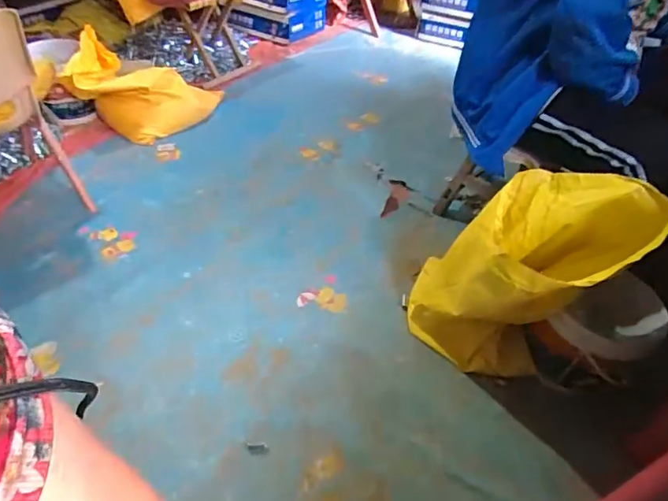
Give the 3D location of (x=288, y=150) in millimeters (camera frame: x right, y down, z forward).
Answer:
(-143, -311, 1478)

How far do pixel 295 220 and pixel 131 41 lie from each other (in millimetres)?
1082

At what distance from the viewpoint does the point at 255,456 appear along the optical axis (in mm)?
797

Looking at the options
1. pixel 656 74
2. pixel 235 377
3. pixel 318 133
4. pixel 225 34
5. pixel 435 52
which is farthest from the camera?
pixel 435 52

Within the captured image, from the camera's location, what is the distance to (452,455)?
0.822 meters

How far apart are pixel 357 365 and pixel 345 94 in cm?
117.9

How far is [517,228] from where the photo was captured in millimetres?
834

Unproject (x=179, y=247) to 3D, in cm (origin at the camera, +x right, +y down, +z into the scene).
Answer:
(-38.0, -0.6, 114.9)

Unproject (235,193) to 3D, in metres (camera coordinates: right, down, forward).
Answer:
(-0.279, -0.160, 1.324)

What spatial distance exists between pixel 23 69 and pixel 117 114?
481 mm

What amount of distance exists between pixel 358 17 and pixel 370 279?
1700mm

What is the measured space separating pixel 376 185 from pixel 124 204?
68.2 cm

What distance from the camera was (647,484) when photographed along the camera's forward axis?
68.2 centimetres

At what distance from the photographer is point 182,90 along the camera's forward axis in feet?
4.870

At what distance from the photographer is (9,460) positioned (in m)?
0.166

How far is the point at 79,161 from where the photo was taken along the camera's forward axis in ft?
4.328

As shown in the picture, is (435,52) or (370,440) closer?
(370,440)

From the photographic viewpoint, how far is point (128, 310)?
97.4cm

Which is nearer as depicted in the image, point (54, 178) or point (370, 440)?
point (370, 440)

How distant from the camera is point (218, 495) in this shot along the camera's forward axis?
750 mm

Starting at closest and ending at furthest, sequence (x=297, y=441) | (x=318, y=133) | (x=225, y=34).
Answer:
(x=297, y=441) → (x=318, y=133) → (x=225, y=34)

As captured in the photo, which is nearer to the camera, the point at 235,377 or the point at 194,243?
the point at 235,377

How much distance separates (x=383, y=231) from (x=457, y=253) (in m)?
0.354
